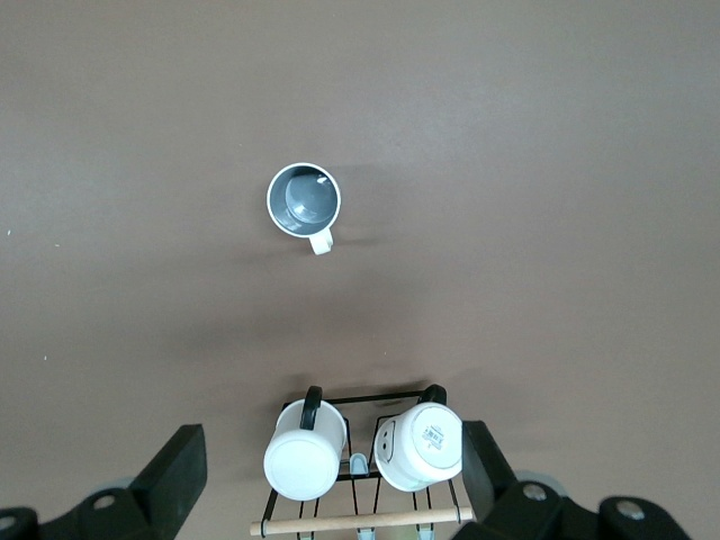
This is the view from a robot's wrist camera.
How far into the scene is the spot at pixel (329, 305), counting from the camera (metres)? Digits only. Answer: 0.604
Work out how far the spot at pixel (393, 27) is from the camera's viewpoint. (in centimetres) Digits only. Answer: 52.5
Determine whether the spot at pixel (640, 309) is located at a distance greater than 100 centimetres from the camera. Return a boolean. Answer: False
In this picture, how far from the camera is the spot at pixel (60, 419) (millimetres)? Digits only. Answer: 647
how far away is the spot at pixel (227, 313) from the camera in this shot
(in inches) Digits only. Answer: 24.0
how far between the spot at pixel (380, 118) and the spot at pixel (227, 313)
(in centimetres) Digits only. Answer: 33.4
